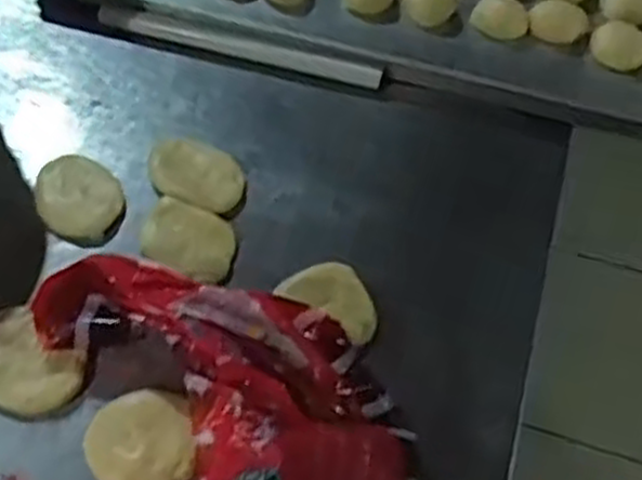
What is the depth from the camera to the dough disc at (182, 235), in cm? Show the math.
Edge pixels: (143, 224), (235, 258)
Real size across the view ≈ 7.9 cm
Size in the image = √((235 - 143)² + (258 - 224)²) = 98 px
Focal length ≈ 830 px
Depth = focal length · real size / size in the image = 830 · 7.9 / 98 = 66.9 cm
